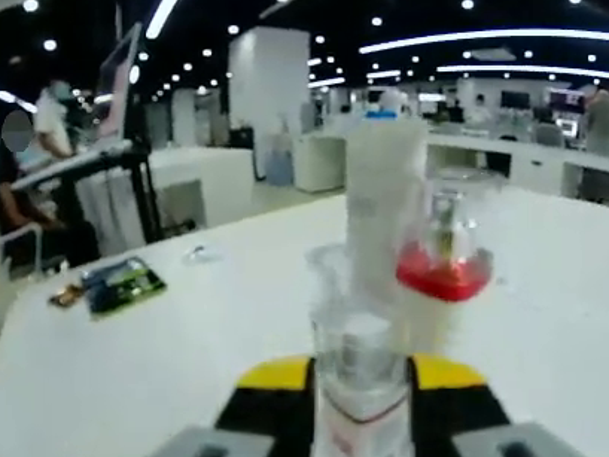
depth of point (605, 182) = 1.75m
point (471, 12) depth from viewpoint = 3.22m
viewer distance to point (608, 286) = 0.24m
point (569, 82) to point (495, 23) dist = 2.02m
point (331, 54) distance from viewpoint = 5.15m
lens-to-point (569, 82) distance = 3.65m
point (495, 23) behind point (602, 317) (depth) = 3.10m
